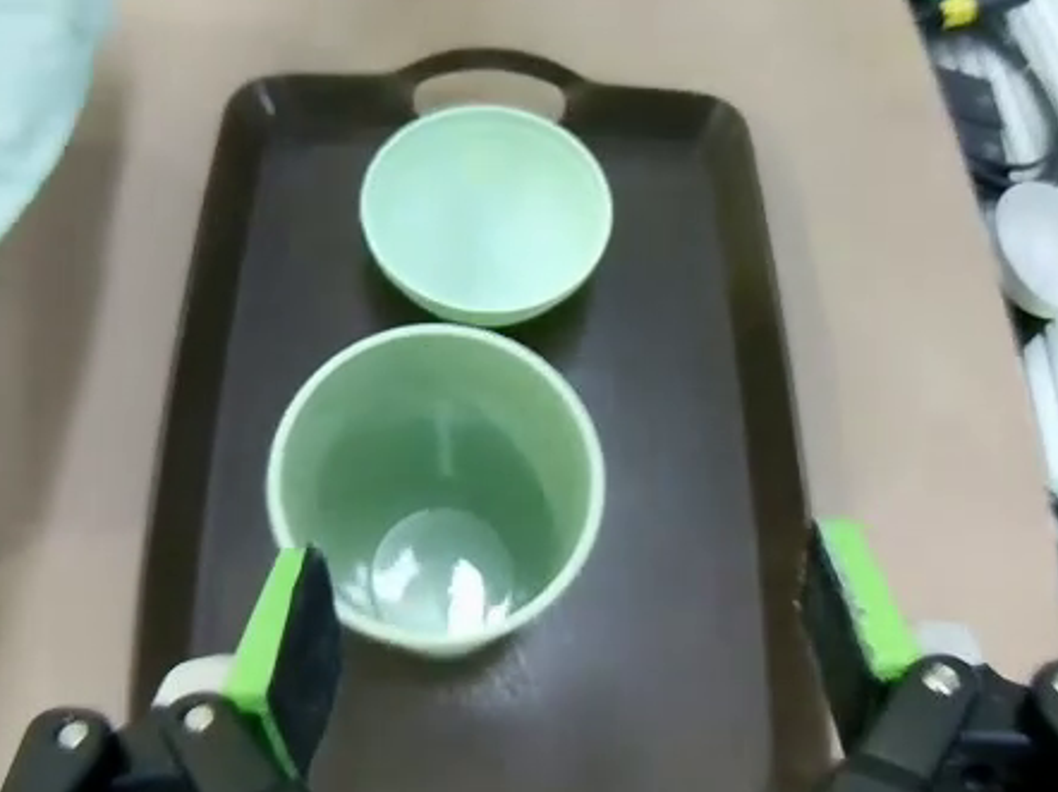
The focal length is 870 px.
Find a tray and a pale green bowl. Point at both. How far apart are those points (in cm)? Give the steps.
Tray: at (695, 407), depth ≈ 40.7 cm
Pale green bowl: at (484, 211), depth ≈ 42.9 cm
Difference in the image plane ≈ 13.8 cm
Depth difference = 42.9 - 40.7 = 2.2 cm
Total distance = sqrt(difference in the image plane^2 + depth difference^2) = sqrt(13.8^2 + 2.2^2) = 14.0 cm
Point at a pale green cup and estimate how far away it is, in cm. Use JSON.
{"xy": [436, 489], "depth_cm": 34.6}
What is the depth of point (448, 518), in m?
0.365
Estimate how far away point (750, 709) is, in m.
0.336
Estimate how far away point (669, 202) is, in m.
0.465
